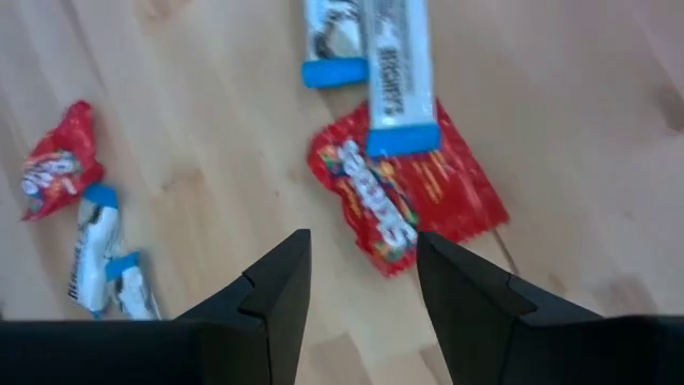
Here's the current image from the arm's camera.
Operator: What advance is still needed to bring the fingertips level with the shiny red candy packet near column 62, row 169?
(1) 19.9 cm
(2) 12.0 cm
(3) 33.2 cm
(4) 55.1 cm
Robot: (2) 12.0 cm
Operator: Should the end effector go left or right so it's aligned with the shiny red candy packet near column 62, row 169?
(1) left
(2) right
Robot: (1) left
